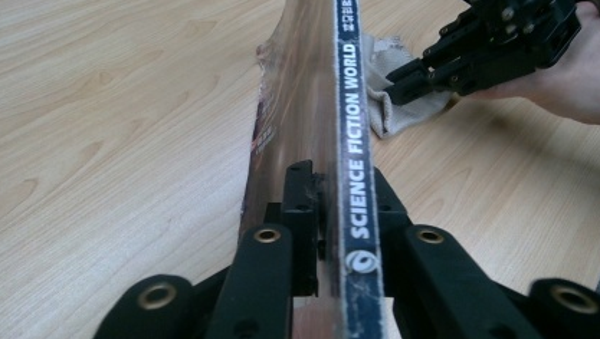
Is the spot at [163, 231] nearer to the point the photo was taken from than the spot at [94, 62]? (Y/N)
Y

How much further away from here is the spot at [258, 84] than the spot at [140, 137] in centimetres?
4.5

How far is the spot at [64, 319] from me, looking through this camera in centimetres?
19.4

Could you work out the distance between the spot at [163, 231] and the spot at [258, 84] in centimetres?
16.1

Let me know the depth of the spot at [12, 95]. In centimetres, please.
25.9

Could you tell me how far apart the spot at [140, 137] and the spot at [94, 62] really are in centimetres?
9.7

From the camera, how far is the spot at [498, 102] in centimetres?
34.0

